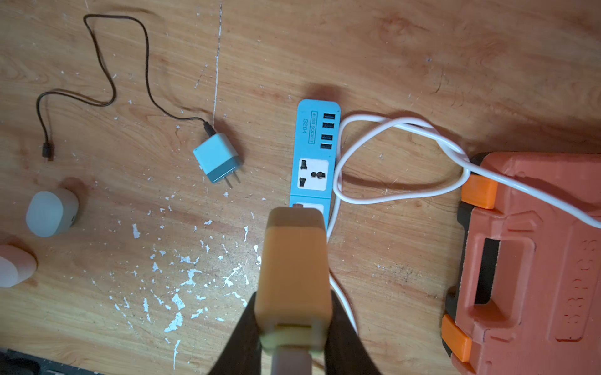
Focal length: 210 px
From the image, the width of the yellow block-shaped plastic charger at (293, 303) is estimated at twenty-five millimetres.
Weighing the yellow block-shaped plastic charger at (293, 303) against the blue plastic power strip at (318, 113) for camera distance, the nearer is the yellow block-shaped plastic charger.
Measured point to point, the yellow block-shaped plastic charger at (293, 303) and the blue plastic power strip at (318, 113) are two hundred four millimetres apart.
